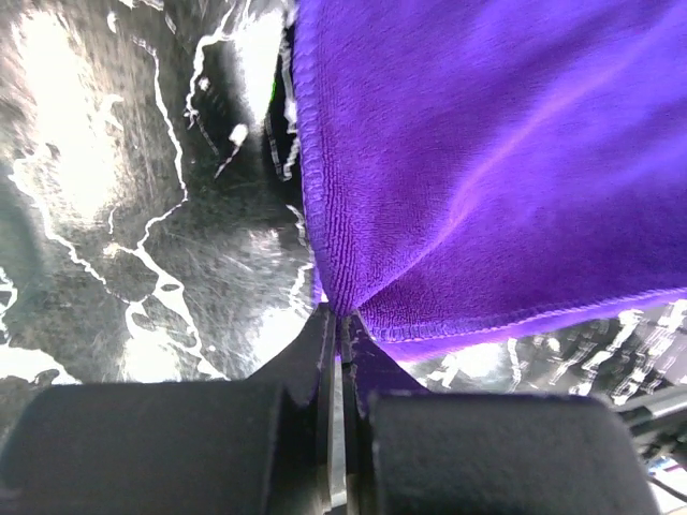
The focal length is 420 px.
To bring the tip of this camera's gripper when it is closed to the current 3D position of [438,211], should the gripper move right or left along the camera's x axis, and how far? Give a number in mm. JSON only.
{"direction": "right", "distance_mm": 36}

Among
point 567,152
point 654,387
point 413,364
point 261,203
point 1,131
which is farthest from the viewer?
point 654,387

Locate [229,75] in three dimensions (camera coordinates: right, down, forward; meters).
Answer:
(-0.036, -0.058, 0.129)

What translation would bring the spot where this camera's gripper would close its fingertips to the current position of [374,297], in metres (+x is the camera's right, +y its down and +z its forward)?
(0.013, -0.006, 0.005)

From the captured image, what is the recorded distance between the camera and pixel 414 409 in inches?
1.30

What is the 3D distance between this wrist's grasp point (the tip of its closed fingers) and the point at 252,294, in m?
0.047

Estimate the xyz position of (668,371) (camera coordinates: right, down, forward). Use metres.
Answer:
(0.293, 0.100, 0.375)

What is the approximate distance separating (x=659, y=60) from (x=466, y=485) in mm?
209

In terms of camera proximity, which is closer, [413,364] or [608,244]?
[608,244]

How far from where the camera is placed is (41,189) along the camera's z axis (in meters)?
0.129

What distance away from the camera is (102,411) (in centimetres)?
3.3

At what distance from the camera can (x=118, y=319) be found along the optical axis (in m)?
0.162

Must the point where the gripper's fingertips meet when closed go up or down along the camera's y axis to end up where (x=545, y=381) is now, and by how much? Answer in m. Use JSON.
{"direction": "down", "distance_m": 0.070}

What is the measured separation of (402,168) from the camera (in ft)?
0.472

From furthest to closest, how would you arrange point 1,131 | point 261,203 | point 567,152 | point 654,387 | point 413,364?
point 654,387 > point 413,364 > point 567,152 > point 261,203 > point 1,131

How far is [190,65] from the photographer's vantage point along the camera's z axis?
0.124 m

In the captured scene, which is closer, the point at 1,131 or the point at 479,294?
the point at 1,131

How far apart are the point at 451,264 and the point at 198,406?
0.143m

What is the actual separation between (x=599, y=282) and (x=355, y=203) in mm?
125

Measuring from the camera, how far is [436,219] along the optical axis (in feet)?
0.496

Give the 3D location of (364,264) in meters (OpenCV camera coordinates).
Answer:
(0.006, 0.001, 0.139)

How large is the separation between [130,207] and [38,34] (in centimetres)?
5.3

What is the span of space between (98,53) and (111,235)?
0.058 metres

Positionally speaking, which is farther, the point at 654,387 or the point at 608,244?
the point at 654,387

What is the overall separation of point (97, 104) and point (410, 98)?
0.097 metres

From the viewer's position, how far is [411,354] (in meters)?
0.209

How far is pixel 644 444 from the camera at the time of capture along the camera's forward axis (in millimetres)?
430
